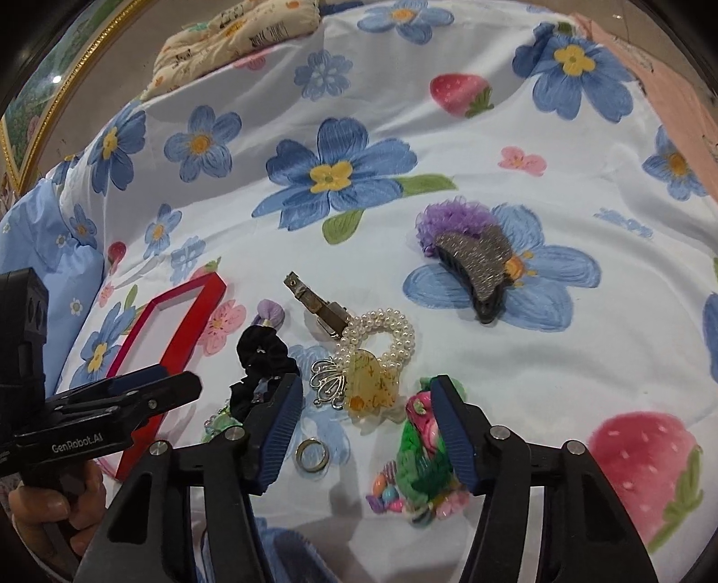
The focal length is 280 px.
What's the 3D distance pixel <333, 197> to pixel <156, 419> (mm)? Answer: 376 mm
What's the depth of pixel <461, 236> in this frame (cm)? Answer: 22.2 cm
